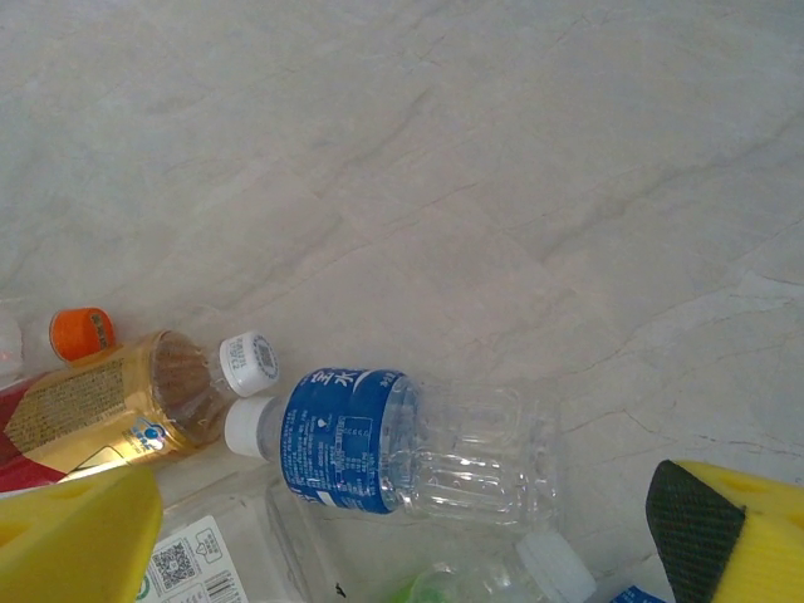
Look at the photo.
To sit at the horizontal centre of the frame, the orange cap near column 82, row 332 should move right.
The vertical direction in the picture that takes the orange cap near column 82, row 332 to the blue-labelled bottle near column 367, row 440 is down.
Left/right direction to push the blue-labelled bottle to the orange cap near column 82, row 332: left.
